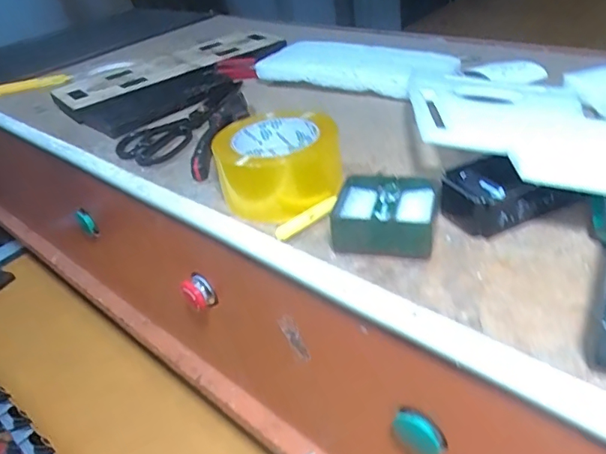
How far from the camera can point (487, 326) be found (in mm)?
318

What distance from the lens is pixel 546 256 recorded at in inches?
14.45

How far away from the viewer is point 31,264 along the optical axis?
104.8 centimetres

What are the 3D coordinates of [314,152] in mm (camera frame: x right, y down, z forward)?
(10, -63, 433)

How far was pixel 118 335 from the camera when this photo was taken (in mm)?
795

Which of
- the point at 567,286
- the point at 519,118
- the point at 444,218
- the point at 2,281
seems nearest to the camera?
the point at 567,286

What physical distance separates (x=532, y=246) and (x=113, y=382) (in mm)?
630

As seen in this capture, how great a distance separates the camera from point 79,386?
31.29 inches

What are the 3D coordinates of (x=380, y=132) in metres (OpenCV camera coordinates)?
(0.088, -0.106, 0.574)

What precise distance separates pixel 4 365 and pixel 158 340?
1.193ft

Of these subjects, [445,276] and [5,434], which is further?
[5,434]

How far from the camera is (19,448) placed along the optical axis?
703 millimetres

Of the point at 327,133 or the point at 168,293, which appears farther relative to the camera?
the point at 168,293

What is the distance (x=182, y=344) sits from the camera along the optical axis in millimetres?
659

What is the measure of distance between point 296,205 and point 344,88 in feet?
1.023

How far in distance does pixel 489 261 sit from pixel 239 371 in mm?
379

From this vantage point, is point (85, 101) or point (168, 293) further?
point (85, 101)

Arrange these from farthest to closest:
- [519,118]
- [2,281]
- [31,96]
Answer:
[2,281], [31,96], [519,118]

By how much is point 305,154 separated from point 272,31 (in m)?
0.594

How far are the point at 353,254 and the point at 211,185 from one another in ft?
0.641

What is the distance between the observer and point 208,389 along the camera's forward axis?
643mm

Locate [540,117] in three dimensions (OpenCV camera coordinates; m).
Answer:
(0.212, -0.098, 0.455)

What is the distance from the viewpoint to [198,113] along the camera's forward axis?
65.6 cm
